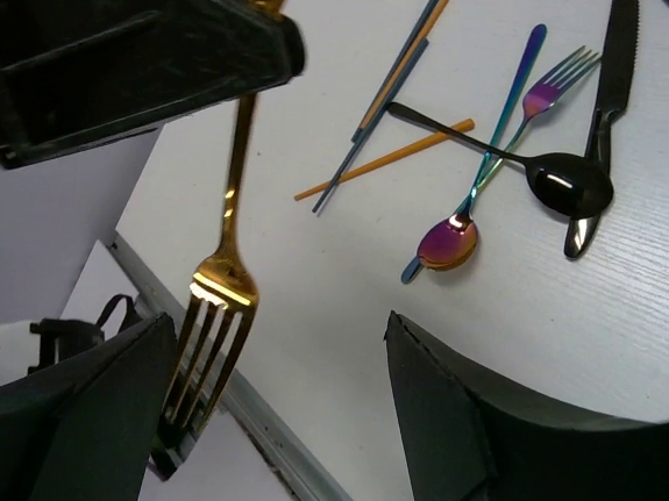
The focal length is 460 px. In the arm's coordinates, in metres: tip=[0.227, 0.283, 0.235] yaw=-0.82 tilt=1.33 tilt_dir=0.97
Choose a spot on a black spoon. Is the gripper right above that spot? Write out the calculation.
Black spoon: at (569, 183)
Where the gripper would land: (500, 387)
Error right in the picture ≈ 0.068 m
Error up in the picture ≈ 0.123 m
Picture right, in the arm's axes = (cos(yaw), sin(yaw)) = (cos(-0.82), sin(-0.82)) = (0.682, -0.731)
Picture up, in the arm's axes = (-sin(yaw), cos(yaw)) = (0.731, 0.682)
Move = error right · picture right + error up · picture up = 0.068 · (0.682, -0.731) + 0.123 · (0.731, 0.682) = (0.136, 0.034) m
Goal = tip + move = (0.227, 0.283) + (0.136, 0.034) = (0.363, 0.317) m
Length of the move = √(0.136² + 0.034²) = 0.140 m
Lined up (within 0.02 m)? 0.140 ≥ 0.02, so no
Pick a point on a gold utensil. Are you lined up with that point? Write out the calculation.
Gold utensil: at (222, 285)
Where the gripper would land: (500, 387)
Error right in the picture ≈ -0.017 m
Error up in the picture ≈ 0.014 m
Picture right, in the arm's axes = (cos(yaw), sin(yaw)) = (cos(-0.82), sin(-0.82)) = (0.682, -0.731)
Picture up, in the arm's axes = (-sin(yaw), cos(yaw)) = (0.731, 0.682)
Move = error right · picture right + error up · picture up = -0.017 · (0.682, -0.731) + 0.014 · (0.731, 0.682) = (-0.001, 0.022) m
Goal = tip + move = (0.227, 0.283) + (-0.001, 0.022) = (0.226, 0.305) m
Length of the move = √((-0.001)² + 0.022²) = 0.022 m
Lined up (within 0.02 m)? 0.022 ≥ 0.02, so no
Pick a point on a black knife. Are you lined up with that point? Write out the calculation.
Black knife: at (620, 41)
Where the gripper would land: (500, 387)
Error right in the picture ≈ 0.114 m
Error up in the picture ≈ 0.219 m
Picture right, in the arm's axes = (cos(yaw), sin(yaw)) = (cos(-0.82), sin(-0.82)) = (0.682, -0.731)
Picture up, in the arm's axes = (-sin(yaw), cos(yaw)) = (0.731, 0.682)
Move = error right · picture right + error up · picture up = 0.114 · (0.682, -0.731) + 0.219 · (0.731, 0.682) = (0.238, 0.066) m
Goal = tip + move = (0.227, 0.283) + (0.238, 0.066) = (0.465, 0.349) m
Length of the move = √(0.238² + 0.066²) = 0.247 m
Lined up (within 0.02 m)? 0.247 ≥ 0.02, so no
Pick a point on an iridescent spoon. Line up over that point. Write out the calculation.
Iridescent spoon: at (447, 244)
Where the gripper would land: (500, 387)
Error right in the picture ≈ -0.013 m
Error up in the picture ≈ 0.098 m
Picture right, in the arm's axes = (cos(yaw), sin(yaw)) = (cos(-0.82), sin(-0.82)) = (0.682, -0.731)
Picture up, in the arm's axes = (-sin(yaw), cos(yaw)) = (0.731, 0.682)
Move = error right · picture right + error up · picture up = -0.013 · (0.682, -0.731) + 0.098 · (0.731, 0.682) = (0.063, 0.076) m
Goal = tip + move = (0.227, 0.283) + (0.063, 0.076) = (0.290, 0.359) m
Length of the move = √(0.063² + 0.076²) = 0.099 m
Lined up to begin with (within 0.02 m)? 0.099 ≥ 0.02, so no
